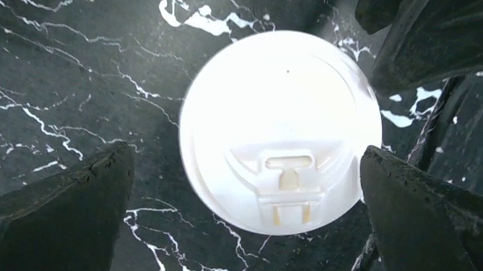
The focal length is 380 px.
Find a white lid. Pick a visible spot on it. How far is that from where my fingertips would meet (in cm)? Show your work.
Where the fingertips would meet: at (245, 150), depth: about 14.9 cm
White lid: at (281, 112), depth: about 15.5 cm
Ahead = object depth - fingertip depth = 15.5 - 14.9 = 0.6 cm
Right of the fingertips: about 1.4 cm
Down from the fingertips: about -1.5 cm
Straight-line distance = sqrt(ahead^2 + right^2 + down^2) = sqrt(0.6^2 + 1.4^2 + (-1.5)^2) = 2.1 cm
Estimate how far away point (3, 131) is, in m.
0.257
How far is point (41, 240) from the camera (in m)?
0.083
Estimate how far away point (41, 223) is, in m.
0.083
